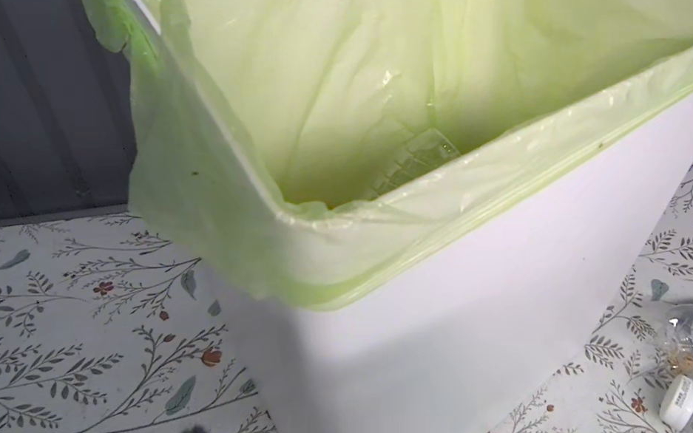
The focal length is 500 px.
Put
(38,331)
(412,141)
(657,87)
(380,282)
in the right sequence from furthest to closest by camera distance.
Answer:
(38,331)
(412,141)
(657,87)
(380,282)

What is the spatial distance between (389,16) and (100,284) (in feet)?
1.167

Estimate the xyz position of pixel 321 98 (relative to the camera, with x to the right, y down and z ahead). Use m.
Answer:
(-0.015, -0.080, 0.366)

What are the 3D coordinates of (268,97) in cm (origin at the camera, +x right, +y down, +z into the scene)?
(-4.8, -7.4, 34.3)

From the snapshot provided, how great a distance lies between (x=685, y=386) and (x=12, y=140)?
25.34 inches

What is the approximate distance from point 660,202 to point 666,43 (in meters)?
0.093

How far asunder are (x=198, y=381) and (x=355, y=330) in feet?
1.055

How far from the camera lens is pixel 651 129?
19.8 centimetres

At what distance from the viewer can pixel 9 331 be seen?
49.5 cm

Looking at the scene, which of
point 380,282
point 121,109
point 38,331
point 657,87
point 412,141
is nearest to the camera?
point 380,282

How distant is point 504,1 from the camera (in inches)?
14.73

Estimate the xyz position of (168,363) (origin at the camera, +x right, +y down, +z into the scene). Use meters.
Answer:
(-0.139, 0.112, 0.466)

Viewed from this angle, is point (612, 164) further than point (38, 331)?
No

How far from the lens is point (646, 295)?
18.73 inches

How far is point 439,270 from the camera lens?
6.72 inches

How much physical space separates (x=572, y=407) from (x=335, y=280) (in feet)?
1.184

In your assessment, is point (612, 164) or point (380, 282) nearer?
point (380, 282)

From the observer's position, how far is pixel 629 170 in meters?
0.215

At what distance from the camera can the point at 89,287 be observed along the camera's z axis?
0.521m

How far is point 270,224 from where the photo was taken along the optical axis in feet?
0.430

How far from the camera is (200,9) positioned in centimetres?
28.7

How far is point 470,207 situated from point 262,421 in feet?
1.080

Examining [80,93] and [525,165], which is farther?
[80,93]
